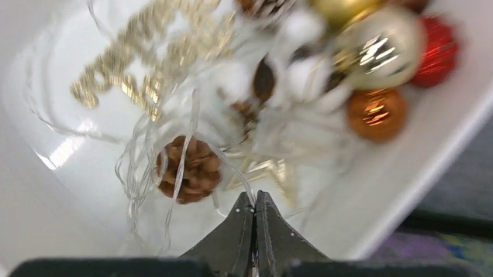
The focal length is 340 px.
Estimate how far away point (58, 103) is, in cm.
23.7
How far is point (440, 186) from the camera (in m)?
0.30
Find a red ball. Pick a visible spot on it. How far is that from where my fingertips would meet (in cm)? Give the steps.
Where the fingertips would meet: at (256, 198), depth ~ 14.9 cm
Red ball: at (437, 65), depth ~ 24.4 cm
Ahead = object depth - fingertip depth = 24.4 - 14.9 = 9.5 cm
Right of the fingertips ~ 13.2 cm
Down from the fingertips ~ -8.7 cm
Total distance = sqrt(ahead**2 + right**2 + down**2) = sqrt(9.5**2 + 13.2**2 + (-8.7)**2) = 18.4 cm
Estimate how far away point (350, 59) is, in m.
0.22
